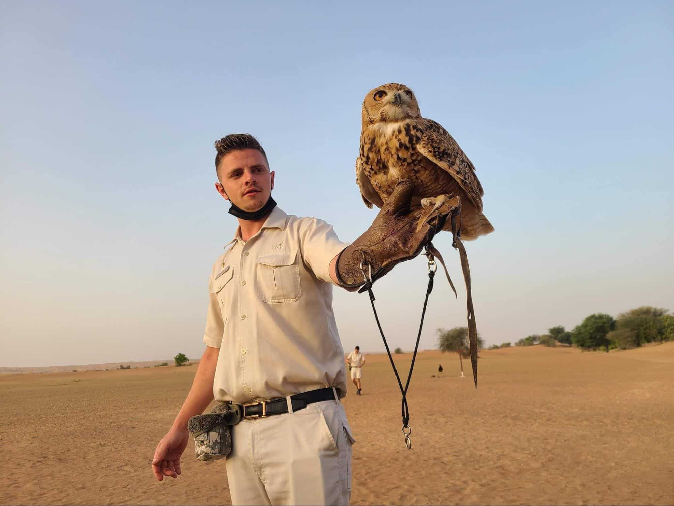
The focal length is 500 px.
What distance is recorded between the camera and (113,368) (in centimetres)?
4806

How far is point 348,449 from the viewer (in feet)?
6.75

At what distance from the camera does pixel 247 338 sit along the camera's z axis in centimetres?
218

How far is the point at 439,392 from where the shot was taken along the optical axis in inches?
758

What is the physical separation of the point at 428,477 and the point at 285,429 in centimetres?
704

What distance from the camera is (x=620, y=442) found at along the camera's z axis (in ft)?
34.1

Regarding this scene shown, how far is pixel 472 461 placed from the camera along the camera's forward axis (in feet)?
29.9

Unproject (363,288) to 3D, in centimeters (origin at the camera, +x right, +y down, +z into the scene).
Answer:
(10, 13, 181)

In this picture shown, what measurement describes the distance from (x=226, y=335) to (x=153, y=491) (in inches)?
275

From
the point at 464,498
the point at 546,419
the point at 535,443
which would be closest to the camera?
the point at 464,498

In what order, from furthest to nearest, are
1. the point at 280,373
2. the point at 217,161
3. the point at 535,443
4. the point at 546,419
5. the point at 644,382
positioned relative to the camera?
1. the point at 644,382
2. the point at 546,419
3. the point at 535,443
4. the point at 217,161
5. the point at 280,373

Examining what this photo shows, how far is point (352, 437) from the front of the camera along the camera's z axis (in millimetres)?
2002

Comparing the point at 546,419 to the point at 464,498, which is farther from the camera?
the point at 546,419

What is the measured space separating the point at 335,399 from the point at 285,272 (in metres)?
0.59

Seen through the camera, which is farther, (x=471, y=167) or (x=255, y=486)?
(x=471, y=167)

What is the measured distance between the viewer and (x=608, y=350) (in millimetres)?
50594

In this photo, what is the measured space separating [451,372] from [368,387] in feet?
36.0

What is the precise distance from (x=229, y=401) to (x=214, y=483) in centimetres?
683

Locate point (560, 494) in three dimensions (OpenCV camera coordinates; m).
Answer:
(3.23, 3.50, 7.21)

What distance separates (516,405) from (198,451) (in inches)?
587

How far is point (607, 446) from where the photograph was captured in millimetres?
10039

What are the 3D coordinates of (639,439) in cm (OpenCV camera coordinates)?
(650, 399, 1067)

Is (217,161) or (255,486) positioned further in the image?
(217,161)
